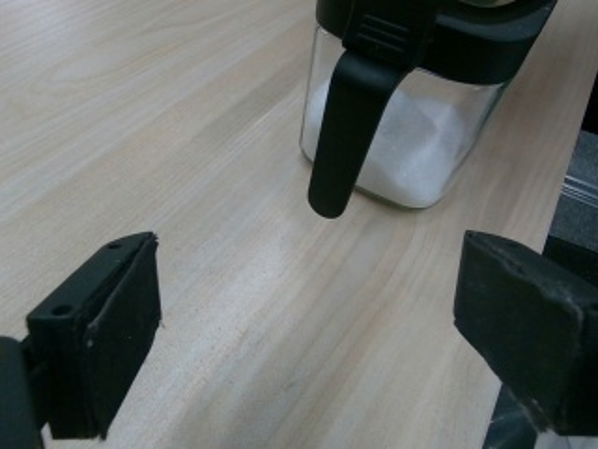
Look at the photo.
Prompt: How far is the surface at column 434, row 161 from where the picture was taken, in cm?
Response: approx. 16.5 cm

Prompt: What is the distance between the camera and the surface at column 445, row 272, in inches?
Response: approx. 6.7 in

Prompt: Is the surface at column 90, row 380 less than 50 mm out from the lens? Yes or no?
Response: no

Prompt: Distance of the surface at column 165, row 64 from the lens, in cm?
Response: approx. 24.1 cm

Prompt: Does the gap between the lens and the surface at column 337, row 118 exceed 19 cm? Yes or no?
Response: no

